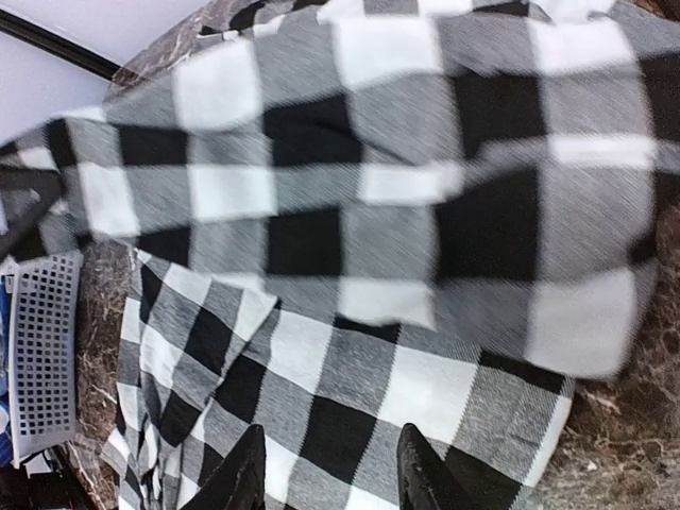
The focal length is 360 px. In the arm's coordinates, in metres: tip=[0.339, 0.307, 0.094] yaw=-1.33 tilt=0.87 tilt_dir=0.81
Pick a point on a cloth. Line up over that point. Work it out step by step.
Cloth: at (436, 172)
Going straight down, the gripper lands at: (420, 403)
Offset right in the picture ~ 0.026 m
Offset up in the picture ~ 0.086 m
Picture right, in the arm's axes = (cos(yaw), sin(yaw)) = (cos(-1.33), sin(-1.33)) = (0.238, -0.971)
Picture up, in the arm's axes = (-sin(yaw), cos(yaw)) = (0.971, 0.238)
Move = offset right * picture right + offset up * picture up = 0.026 * (0.238, -0.971) + 0.086 * (0.971, 0.238) = (0.090, -0.005) m
New position = tip + move = (0.339, 0.307) + (0.090, -0.005) = (0.429, 0.302) m
Length of the move = sqrt(0.090**2 + (-0.005)**2) = 0.090 m
Lined up to begin with (within 0.02 m)? 0.090 >= 0.02, so no
